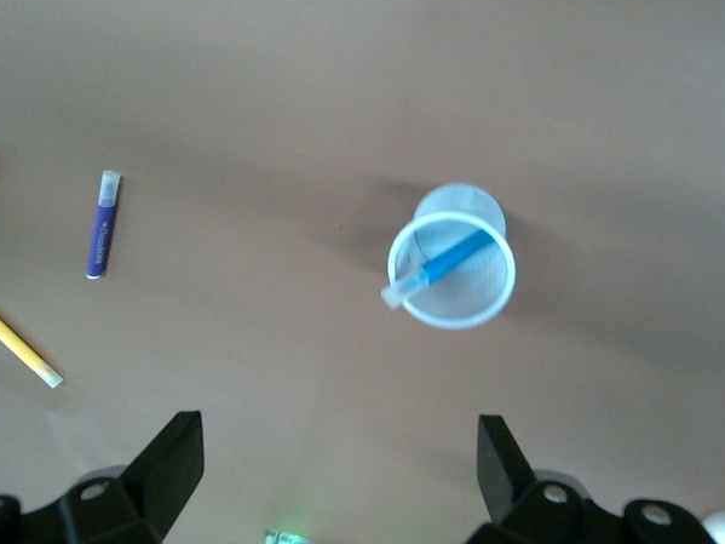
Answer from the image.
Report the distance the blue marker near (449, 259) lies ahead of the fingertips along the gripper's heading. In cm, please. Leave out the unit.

20.7

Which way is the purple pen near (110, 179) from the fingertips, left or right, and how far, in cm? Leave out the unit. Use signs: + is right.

-25.5

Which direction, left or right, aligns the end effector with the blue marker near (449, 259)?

right

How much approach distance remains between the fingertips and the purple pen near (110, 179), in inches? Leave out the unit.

12.7

